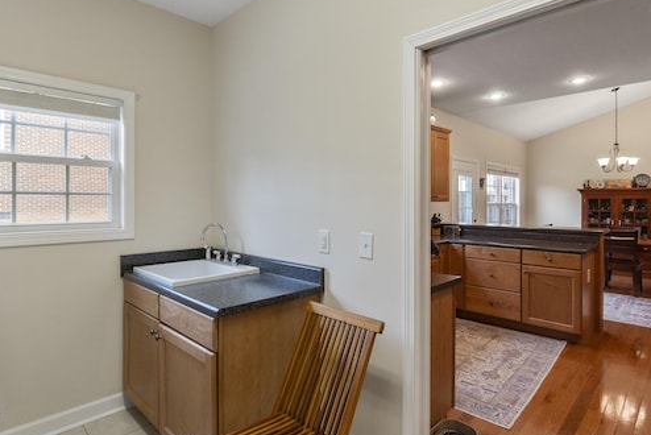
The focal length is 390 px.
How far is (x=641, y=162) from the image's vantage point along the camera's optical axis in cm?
742

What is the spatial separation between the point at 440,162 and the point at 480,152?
8.85 ft

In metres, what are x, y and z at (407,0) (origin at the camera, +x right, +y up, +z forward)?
(0.36, 0.95, 1.65)

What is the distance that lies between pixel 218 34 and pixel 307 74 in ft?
3.73

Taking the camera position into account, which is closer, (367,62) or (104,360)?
(367,62)

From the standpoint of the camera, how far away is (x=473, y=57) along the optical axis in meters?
3.18

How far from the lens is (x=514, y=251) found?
393 cm

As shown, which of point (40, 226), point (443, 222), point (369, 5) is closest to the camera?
point (369, 5)

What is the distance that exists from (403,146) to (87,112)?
1.99 meters

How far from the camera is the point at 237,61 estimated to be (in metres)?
2.65

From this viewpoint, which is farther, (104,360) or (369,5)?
(104,360)

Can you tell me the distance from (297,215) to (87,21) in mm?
1754

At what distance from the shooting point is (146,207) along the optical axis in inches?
106

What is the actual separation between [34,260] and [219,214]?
1110mm

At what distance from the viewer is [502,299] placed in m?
4.06

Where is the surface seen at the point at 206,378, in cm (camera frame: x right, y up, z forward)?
(-52, -71, 177)

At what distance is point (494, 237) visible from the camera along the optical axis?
14.9 ft

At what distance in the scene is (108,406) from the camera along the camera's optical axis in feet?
8.38

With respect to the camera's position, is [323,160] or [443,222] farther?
[443,222]

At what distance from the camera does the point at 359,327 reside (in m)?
1.56

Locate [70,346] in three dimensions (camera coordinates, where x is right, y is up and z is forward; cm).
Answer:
(-152, -76, 241)

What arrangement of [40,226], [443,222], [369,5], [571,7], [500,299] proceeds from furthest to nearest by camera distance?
1. [443,222]
2. [500,299]
3. [40,226]
4. [369,5]
5. [571,7]

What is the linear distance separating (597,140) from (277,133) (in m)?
8.33
